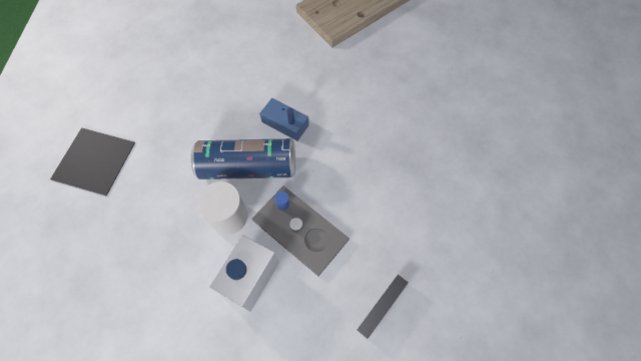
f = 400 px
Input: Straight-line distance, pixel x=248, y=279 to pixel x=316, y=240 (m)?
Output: 0.109
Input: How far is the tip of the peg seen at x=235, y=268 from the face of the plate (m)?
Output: 0.008
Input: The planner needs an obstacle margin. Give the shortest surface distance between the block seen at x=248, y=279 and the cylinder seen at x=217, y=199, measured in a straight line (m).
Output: 0.026
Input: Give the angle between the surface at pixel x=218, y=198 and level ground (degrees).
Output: 0
